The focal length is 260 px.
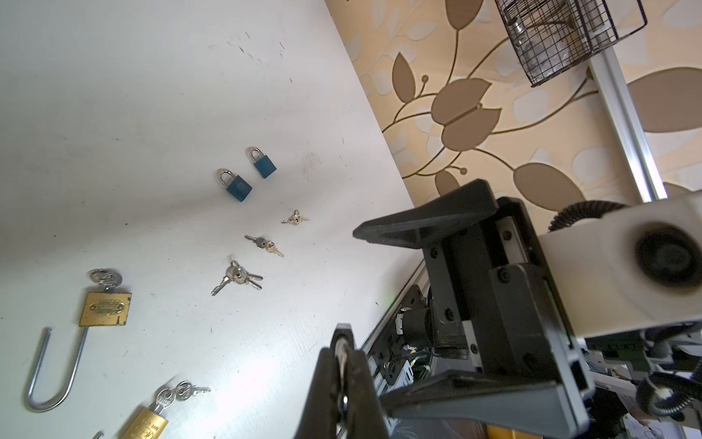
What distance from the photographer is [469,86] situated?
0.596 metres

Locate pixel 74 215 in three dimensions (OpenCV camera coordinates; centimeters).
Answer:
(-24.5, -0.4, 22.5)

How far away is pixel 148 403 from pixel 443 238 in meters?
0.286

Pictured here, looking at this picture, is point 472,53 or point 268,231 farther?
point 472,53

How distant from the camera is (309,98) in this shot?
0.498m

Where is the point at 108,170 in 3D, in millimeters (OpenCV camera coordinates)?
(-239, -45, 250)

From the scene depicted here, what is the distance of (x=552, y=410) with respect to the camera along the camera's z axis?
113 millimetres

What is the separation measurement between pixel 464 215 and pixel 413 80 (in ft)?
2.011

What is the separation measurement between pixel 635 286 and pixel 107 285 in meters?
0.348

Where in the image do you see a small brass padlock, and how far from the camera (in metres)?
[144, 429], 0.216 metres

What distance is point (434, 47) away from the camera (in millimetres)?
607

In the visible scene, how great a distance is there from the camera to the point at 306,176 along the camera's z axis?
440 mm

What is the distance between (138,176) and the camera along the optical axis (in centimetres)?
26.7

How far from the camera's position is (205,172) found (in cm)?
31.8

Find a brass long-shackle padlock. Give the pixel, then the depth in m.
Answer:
(105, 308), 0.216 m

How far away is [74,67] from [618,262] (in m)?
0.439

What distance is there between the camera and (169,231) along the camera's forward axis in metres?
0.274

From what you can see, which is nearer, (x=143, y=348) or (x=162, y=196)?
(x=143, y=348)

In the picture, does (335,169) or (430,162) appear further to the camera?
(430,162)

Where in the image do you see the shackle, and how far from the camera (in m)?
[341,356], 0.093 m
